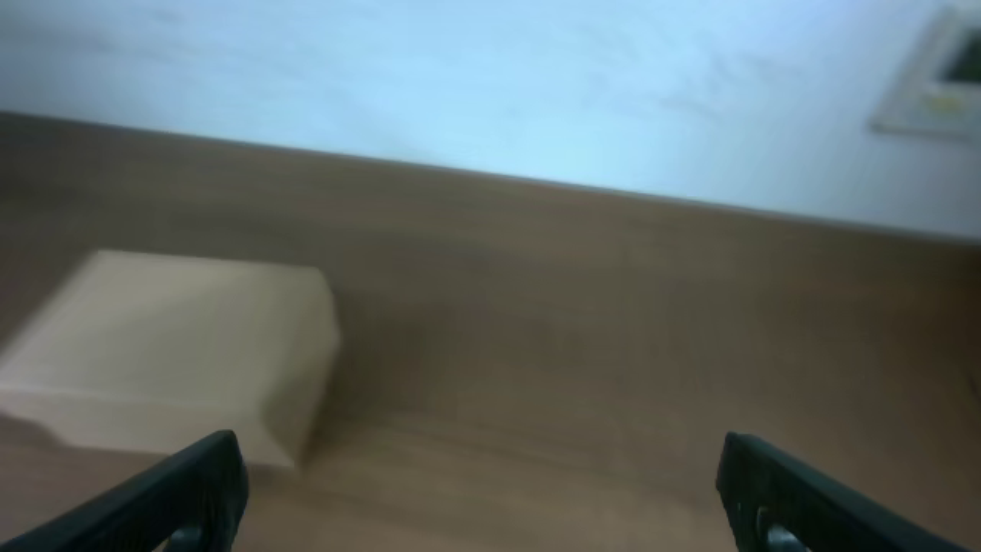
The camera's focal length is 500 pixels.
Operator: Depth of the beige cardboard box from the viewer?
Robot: 36.1 cm
